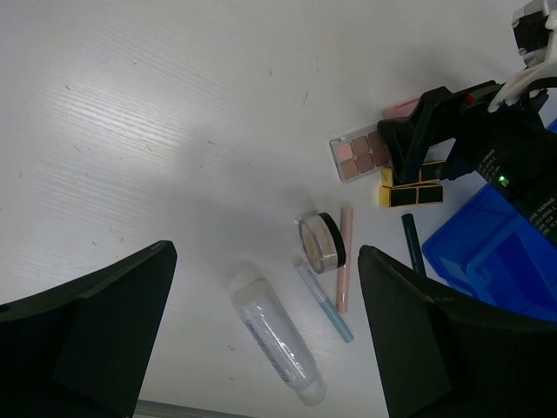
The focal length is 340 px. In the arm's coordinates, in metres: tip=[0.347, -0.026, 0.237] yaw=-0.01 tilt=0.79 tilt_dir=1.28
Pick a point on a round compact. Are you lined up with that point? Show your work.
Round compact: at (319, 234)
Where the gripper would land if it went straight down: (217, 199)
Gap right in the picture: about 0.096 m
Gap up in the picture: about -0.032 m
Picture right, in the arm's axes = (cos(yaw), sin(yaw)) = (cos(-0.01), sin(-0.01)) = (1.000, -0.010)
Picture up, in the arm's axes = (-sin(yaw), cos(yaw)) = (0.010, 1.000)
Move = gap right * picture right + gap up * picture up = 0.096 * (1.000, -0.010) + (-0.032) * (0.010, 1.000) = (0.096, -0.033) m
Target = tip + move = (0.347, -0.026) + (0.096, -0.033) = (0.443, -0.059) m
Distance to move = sqrt(0.096^2 + (-0.033)^2) = 0.102 m
Lined up (within 0.02 m)? 0.102 >= 0.02, so no
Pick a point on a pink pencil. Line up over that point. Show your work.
Pink pencil: at (346, 213)
Where the gripper would land if it went straight down: (217, 199)
Gap right in the picture: about 0.149 m
Gap up in the picture: about -0.019 m
Picture right, in the arm's axes = (cos(yaw), sin(yaw)) = (cos(-0.01), sin(-0.01)) = (1.000, -0.010)
Picture up, in the arm's axes = (-sin(yaw), cos(yaw)) = (0.010, 1.000)
Move = gap right * picture right + gap up * picture up = 0.149 * (1.000, -0.010) + (-0.019) * (0.010, 1.000) = (0.149, -0.020) m
Target = tip + move = (0.347, -0.026) + (0.149, -0.020) = (0.496, -0.046) m
Distance to move = sqrt(0.149^2 + (-0.020)^2) = 0.150 m
Lined up to begin with (within 0.02 m)? 0.150 >= 0.02, so no
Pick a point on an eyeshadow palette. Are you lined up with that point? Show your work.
Eyeshadow palette: at (360, 151)
Where the gripper would land if it went straight down: (217, 199)
Gap right in the picture: about 0.161 m
Gap up in the picture: about 0.053 m
Picture right, in the arm's axes = (cos(yaw), sin(yaw)) = (cos(-0.01), sin(-0.01)) = (1.000, -0.010)
Picture up, in the arm's axes = (-sin(yaw), cos(yaw)) = (0.010, 1.000)
Move = gap right * picture right + gap up * picture up = 0.161 * (1.000, -0.010) + 0.053 * (0.010, 1.000) = (0.162, 0.051) m
Target = tip + move = (0.347, -0.026) + (0.162, 0.051) = (0.509, 0.025) m
Distance to move = sqrt(0.162^2 + 0.051^2) = 0.170 m
Lined up (within 0.02 m)? 0.170 >= 0.02, so no
